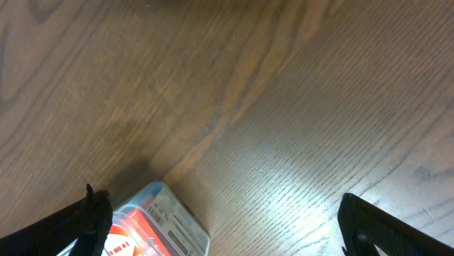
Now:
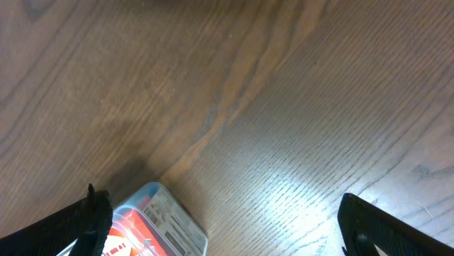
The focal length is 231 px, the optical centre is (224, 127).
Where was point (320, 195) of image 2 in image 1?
[322, 196]
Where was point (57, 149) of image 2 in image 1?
[61, 149]
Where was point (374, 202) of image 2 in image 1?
[376, 203]
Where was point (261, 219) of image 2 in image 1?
[263, 219]
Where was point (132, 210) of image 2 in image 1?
[136, 209]
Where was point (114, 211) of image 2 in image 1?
[118, 210]
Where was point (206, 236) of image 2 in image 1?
[208, 236]
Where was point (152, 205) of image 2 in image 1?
[156, 205]
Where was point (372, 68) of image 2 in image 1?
[374, 70]
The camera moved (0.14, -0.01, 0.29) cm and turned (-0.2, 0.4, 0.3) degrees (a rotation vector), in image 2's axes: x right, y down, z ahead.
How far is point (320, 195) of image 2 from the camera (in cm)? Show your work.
Same point in image 1: (322, 196)
Lens distortion: small
Corrected for the turn = (322, 196) rotated by (0.2, -0.4, -0.3) degrees = (320, 194)
Parallax in y = 194 - 195 = -1 px, too small to triangulate
Depth ≈ 26.6 cm
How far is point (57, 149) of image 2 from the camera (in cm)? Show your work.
Same point in image 1: (61, 149)
Lens distortion: small
Corrected for the turn = (61, 149) rotated by (0.2, -0.4, -0.3) degrees = (59, 149)
Parallax in x = 59 - 57 = 2 px, too small to triangulate
Depth ≈ 29.5 cm
